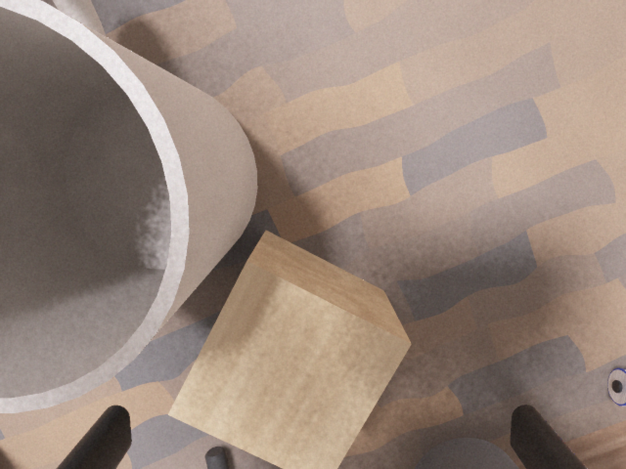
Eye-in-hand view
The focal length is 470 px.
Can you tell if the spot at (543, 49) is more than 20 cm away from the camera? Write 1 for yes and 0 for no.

0

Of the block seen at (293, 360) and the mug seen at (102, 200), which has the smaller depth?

the block

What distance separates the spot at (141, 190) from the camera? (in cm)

approximately 17.2 cm

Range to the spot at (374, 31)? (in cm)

approximately 16.6 cm

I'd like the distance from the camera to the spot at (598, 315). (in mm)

approximately 184 mm

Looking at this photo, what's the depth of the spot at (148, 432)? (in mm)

approximately 193 mm

